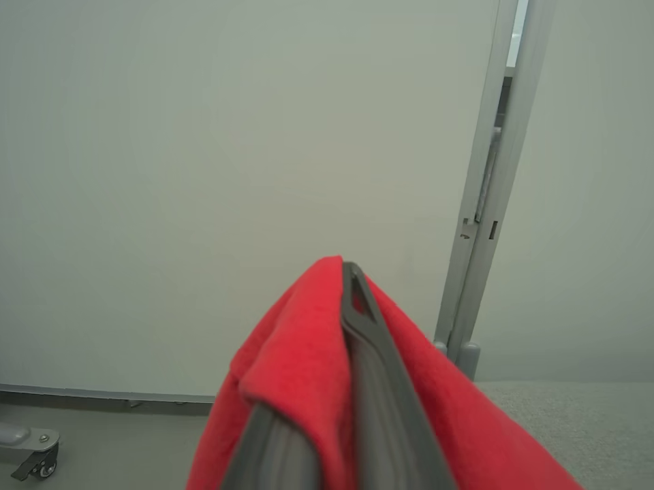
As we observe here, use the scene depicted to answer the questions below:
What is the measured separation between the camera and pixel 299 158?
0.564 m

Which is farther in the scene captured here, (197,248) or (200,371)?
(200,371)

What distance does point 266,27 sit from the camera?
49.0 cm

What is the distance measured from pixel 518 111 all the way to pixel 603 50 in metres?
0.159

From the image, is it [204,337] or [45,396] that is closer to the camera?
[204,337]

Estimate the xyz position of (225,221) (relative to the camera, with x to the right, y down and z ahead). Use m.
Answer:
(-0.180, -0.042, 0.595)

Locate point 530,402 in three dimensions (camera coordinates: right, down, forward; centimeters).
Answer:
(23.9, 18.6, 38.7)

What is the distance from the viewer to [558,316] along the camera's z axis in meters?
0.678

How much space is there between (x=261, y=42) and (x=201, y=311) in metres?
0.485

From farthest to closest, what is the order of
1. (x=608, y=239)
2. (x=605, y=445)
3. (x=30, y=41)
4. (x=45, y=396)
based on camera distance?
(x=45, y=396) → (x=608, y=239) → (x=30, y=41) → (x=605, y=445)

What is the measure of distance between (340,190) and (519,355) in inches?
20.64

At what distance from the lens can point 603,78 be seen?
0.530 m

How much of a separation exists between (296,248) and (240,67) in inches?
12.22

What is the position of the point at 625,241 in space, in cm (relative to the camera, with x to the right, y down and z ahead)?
(57.6, -0.7, 62.7)

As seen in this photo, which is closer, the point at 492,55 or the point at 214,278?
the point at 492,55

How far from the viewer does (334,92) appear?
52.9 centimetres

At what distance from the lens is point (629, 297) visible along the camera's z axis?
0.668m

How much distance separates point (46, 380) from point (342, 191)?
743 mm

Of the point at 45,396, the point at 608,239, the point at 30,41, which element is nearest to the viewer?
the point at 30,41

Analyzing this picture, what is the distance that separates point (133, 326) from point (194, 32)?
1.776 feet

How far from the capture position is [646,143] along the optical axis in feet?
1.860

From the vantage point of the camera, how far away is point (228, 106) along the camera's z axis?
0.528 m

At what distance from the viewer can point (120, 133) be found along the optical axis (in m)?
0.534
